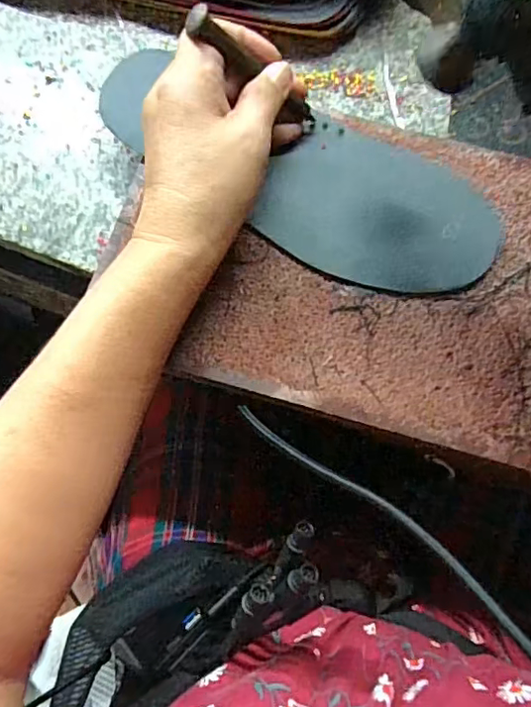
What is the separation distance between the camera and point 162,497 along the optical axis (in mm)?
501

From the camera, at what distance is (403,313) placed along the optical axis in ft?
1.009

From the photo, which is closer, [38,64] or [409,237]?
[409,237]

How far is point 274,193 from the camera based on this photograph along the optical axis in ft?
1.054

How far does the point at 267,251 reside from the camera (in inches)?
12.42

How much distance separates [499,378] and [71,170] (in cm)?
28.4

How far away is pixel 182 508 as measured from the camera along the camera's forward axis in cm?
49.1

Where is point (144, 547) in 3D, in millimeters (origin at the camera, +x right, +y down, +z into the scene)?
(-103, 164, 474)

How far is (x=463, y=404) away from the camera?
0.296 metres

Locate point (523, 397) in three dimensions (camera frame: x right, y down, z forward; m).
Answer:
(0.137, 0.023, 0.297)

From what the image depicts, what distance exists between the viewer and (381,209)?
0.318 metres

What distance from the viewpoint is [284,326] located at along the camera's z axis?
305 millimetres

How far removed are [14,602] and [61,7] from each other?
1.223 feet

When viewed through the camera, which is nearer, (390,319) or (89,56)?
(390,319)

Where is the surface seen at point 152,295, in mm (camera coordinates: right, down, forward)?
(-52, -26, 254)

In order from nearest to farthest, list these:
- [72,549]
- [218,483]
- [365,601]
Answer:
[72,549] → [365,601] → [218,483]

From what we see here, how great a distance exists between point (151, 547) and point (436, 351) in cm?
30.2

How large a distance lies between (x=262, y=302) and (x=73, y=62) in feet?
0.710

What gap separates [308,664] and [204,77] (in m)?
0.297

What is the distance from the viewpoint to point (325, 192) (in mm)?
321

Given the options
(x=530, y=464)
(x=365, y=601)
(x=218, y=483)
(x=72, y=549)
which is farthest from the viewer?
(x=218, y=483)

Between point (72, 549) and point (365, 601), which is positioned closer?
point (72, 549)

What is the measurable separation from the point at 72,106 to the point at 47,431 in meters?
0.231
